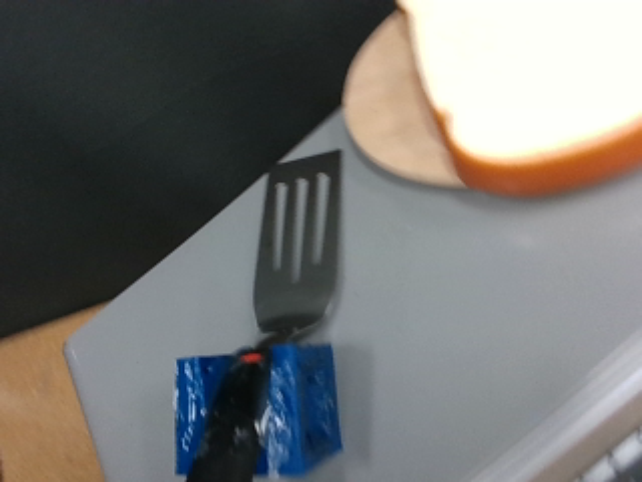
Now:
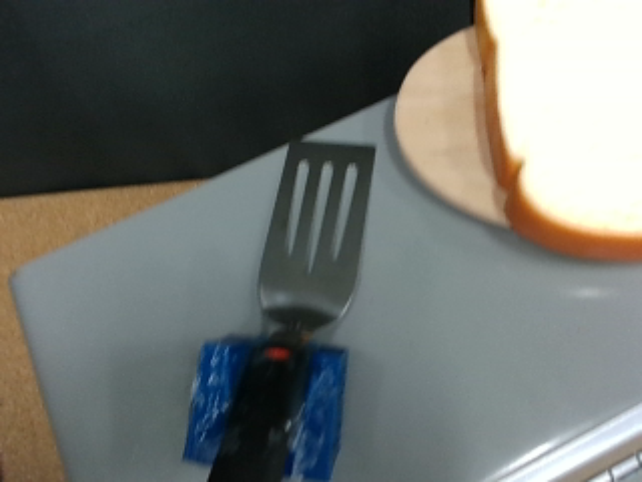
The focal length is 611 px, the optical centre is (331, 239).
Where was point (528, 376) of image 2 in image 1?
[519, 328]
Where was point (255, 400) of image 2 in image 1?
[226, 404]
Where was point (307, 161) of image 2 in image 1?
[285, 183]
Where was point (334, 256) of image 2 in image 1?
[316, 260]
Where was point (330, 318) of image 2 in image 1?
[315, 318]
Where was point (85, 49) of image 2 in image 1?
[127, 149]
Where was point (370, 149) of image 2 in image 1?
[335, 153]
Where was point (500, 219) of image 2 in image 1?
[455, 180]
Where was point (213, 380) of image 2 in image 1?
[189, 391]
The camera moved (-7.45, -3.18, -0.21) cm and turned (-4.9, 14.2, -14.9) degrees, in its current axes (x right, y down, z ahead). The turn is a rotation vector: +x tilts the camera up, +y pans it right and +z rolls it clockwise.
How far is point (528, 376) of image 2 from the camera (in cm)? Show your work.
Match in image 1: (519, 328)
Lens distortion: small
Without the rotation = (519, 328) rotated by (4.9, -14.2, 14.9) degrees = (342, 297)
Disparity in x = 342 - 528 = -186 px
Pixels from centre = 342 - 331 = 11 px
Depth = (focal length * move right - pixels from centre * move ahead) / disparity = (611 * (-7.45) - 11 * (-0.21)) / (-186) = (-4551.95 - (-2.31)) / (-186) = -4549.64 / (-186) = 24.5 cm
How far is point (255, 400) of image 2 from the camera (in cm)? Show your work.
Match in image 1: (226, 404)
Lens distortion: small
Without the rotation = (226, 404) rotated by (4.9, -14.2, 14.9) degrees = (29, 306)
Disparity in x = 29 - 255 = -226 px
Pixels from centre = 29 - 331 = -302 px
Depth = (focal length * move right - pixels from centre * move ahead) / disparity = (611 * (-7.45) - (-302) * (-0.21)) / (-226) = (-4551.95 - 63.42) / (-226) = -4615.37 / (-226) = 20.4 cm
